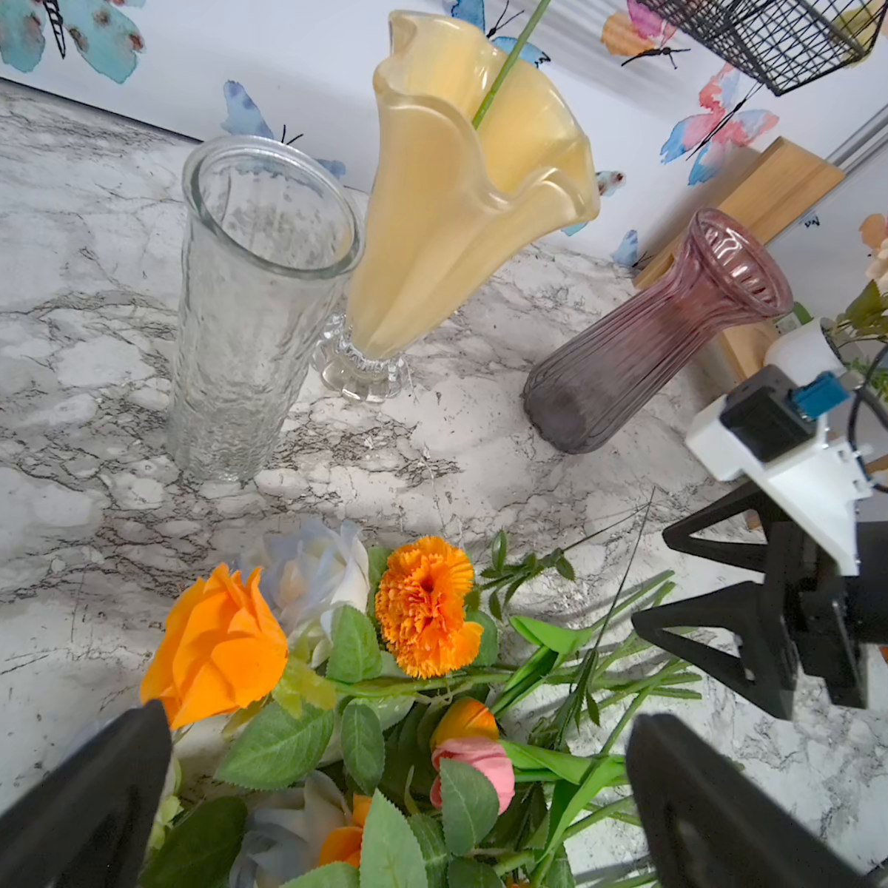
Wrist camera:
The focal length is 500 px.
Scanning the photo bottom row first and moving up, which gets encountered earlier, the purple vase @ [723, 288] or the orange rose @ [220, 661]?
The orange rose.
If the image is revealed gradually from the bottom up, which of the orange rose @ [220, 661] or the yellow vase @ [471, 192] appears first?
The orange rose.
Would swinging the camera left bring the purple vase @ [723, 288] closer to the middle of the image?
No.
Tallying items from right to left across the image, does the pink rose @ [481, 753] get tallied before the orange rose @ [220, 661]?
Yes.
Suppose the picture is spun 180°: on which side of the purple vase @ [723, 288] does the yellow vase @ [471, 192] land, left or right?
Right.
Does a rightward nudge carry the orange rose @ [220, 661] toward the centre or away from the centre of the image?
Toward the centre.
